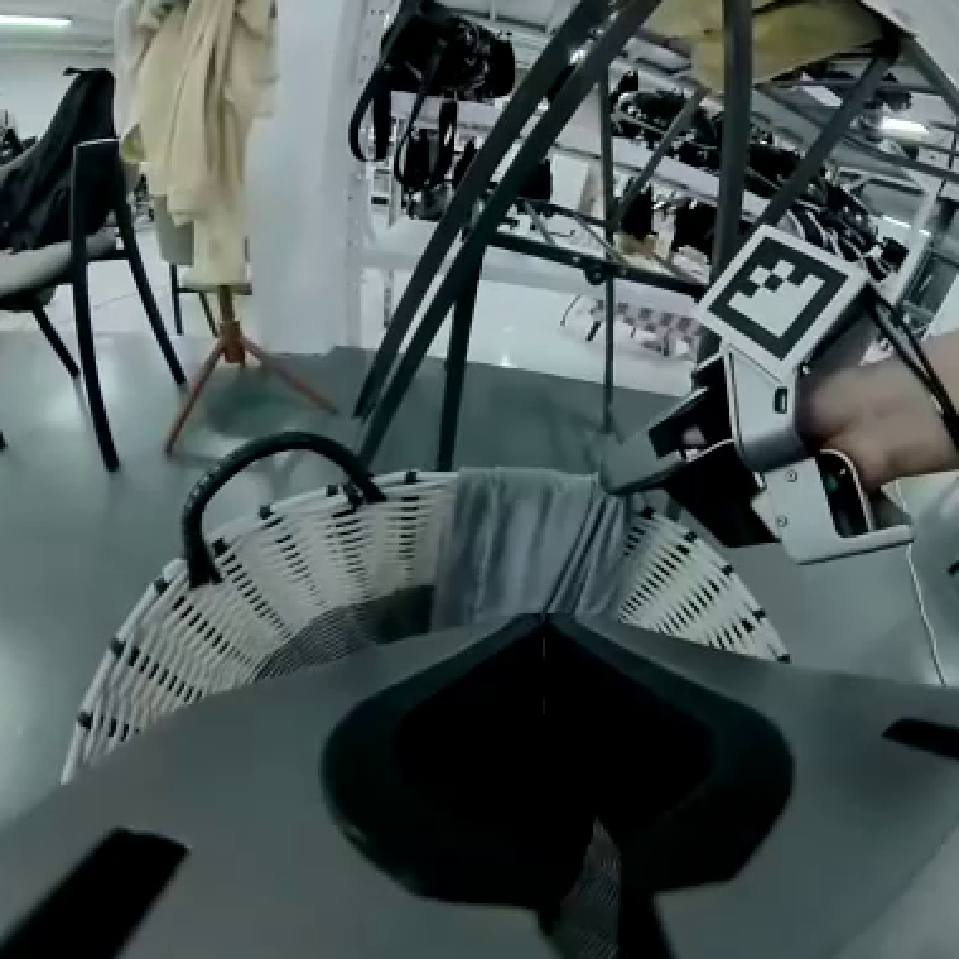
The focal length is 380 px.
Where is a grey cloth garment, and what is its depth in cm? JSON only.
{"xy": [528, 541], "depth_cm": 27.4}
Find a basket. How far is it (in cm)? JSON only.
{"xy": [321, 558], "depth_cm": 24.2}
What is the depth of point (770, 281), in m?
0.16
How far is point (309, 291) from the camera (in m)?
0.93
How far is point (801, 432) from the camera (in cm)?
15.2
